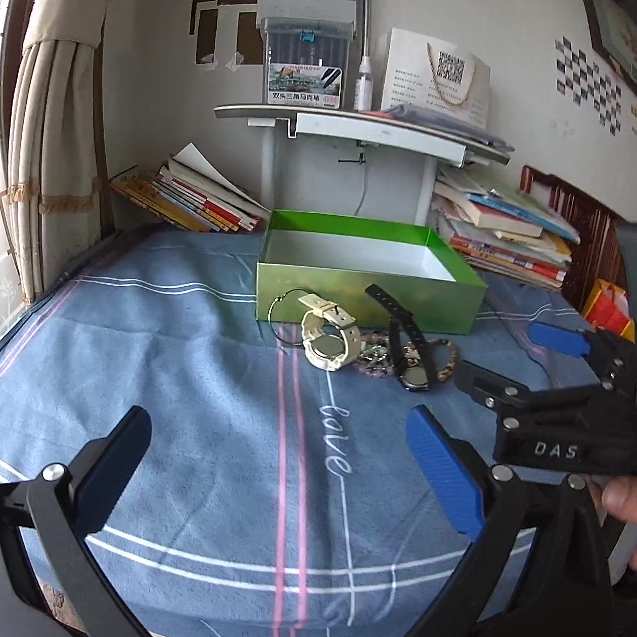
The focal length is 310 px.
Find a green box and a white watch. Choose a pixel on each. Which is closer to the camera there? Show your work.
Green box: pixel (322, 255), depth ≈ 47.0 cm
White watch: pixel (331, 352), depth ≈ 29.2 cm
Compare the depths: 29.2 < 47.0
Answer: white watch
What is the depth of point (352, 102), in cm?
43.9
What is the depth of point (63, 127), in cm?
29.4
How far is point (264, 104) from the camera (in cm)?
33.9
